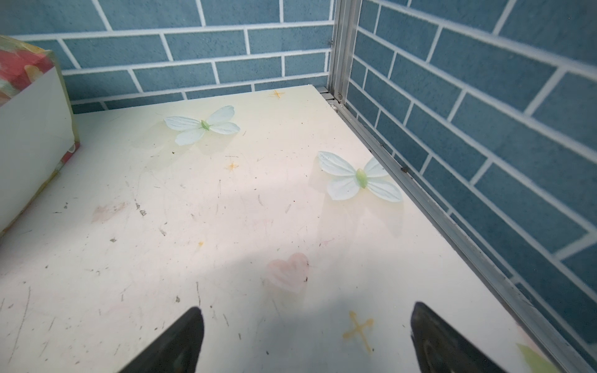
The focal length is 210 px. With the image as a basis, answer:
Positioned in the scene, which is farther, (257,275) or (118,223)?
(118,223)

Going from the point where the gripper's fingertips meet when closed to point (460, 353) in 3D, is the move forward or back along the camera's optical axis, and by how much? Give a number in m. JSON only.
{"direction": "back", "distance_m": 0.030}

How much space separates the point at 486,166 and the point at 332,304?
0.718ft

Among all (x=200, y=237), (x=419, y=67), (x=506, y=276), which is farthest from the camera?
(x=419, y=67)

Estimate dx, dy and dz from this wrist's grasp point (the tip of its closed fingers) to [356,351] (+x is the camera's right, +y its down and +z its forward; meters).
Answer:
(0.039, 0.054, 0.053)

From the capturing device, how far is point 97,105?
13.74 inches

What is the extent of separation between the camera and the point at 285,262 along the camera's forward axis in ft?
0.618

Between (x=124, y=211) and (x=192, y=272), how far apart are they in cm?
10.7

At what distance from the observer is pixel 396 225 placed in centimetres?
22.0

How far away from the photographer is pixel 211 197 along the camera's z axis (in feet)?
0.764

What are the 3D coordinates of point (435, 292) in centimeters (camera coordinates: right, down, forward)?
(11.3, 7.8, 17.7)

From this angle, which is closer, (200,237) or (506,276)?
(200,237)

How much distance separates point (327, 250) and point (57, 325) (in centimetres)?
21.0

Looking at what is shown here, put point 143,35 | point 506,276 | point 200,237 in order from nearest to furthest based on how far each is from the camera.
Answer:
point 200,237
point 506,276
point 143,35

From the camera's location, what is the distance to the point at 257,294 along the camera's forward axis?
170 millimetres

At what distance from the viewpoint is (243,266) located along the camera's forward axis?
0.185m

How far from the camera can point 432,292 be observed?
7.00 inches

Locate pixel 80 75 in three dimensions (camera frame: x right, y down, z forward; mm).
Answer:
(-334, -166, 317)

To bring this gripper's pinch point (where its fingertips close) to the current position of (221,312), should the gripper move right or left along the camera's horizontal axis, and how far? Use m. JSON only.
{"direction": "left", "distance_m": 0.062}

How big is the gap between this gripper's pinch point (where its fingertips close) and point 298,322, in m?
0.075

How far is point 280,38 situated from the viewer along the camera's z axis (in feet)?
1.236

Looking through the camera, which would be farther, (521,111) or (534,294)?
(534,294)

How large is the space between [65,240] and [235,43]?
341mm

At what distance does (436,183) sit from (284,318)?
269 mm

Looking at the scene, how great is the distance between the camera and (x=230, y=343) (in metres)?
0.149

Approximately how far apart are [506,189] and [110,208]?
41.2cm

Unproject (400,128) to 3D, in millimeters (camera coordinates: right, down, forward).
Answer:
(161, -99, 342)
